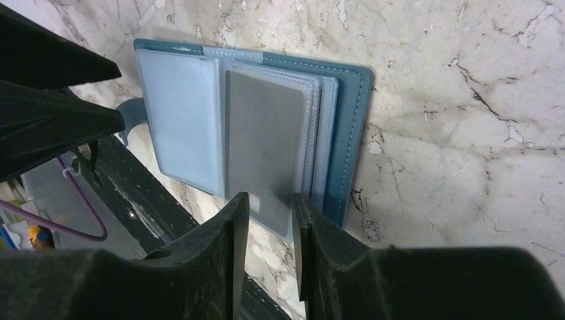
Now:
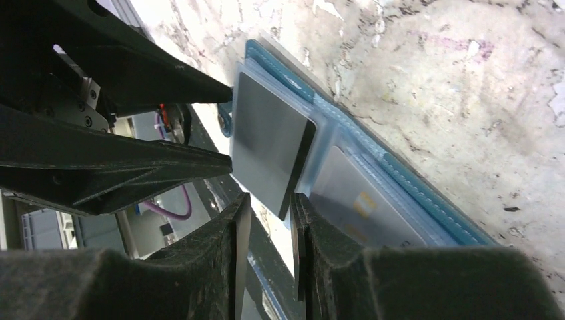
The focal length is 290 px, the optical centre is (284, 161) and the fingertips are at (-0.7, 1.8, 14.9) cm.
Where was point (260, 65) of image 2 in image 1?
[151, 49]
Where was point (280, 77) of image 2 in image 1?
[171, 50]
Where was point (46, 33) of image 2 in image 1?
out of view
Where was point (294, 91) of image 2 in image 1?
[185, 53]
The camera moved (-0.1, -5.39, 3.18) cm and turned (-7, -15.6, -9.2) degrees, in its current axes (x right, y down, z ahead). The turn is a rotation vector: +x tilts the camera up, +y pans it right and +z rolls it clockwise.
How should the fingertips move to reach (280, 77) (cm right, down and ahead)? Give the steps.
In image 1: (171, 50)
Lens distortion: small
Corrected for the turn = (171, 50) rotated by (7, 15.6, 9.2) degrees = (273, 4)
Disparity in y = 4 - 77 = -73 px
Pixels from centre = 4 - 161 = -157 px
Depth = (focal length × move down - pixels from centre × move ahead) / disparity = (290 × (-5.39) - (-157) × 3.18) / (-73) = (-1563.1 - (-499.26)) / (-73) = -1063.84 / (-73) = 14.6 cm
Right of the camera = (x - centre x) × depth / focal length = (280 - 284) × 14.6 / 290 = -0.2 cm
Down from the camera = (y - centre y) × depth / focal length = (77 - 161) × 14.6 / 290 = -4.2 cm
Offset = (right, down, depth) - fingertips = (-0.2, -4.2, 14.6) - (-0.7, 1.8, 14.9) = (0.5, -6.0, -0.3) cm
Between the fingers? no
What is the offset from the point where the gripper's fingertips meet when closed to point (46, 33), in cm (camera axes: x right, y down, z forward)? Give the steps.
In image 1: out of view, so can't triangulate
Estimated depth ≈ 13.0 cm
Right of the camera = (x - centre x) × depth / focal length = (46 - 284) × 13.0 / 290 = -10.7 cm
Down from the camera = (y - centre y) × depth / focal length = (33 - 161) × 13.0 / 290 = -5.7 cm
Offset = (right, down, depth) - fingertips = (-10.7, -5.7, 13.0) - (-0.7, 1.8, 14.9) = (-10.0, -7.5, -1.9) cm
Between the fingers? no
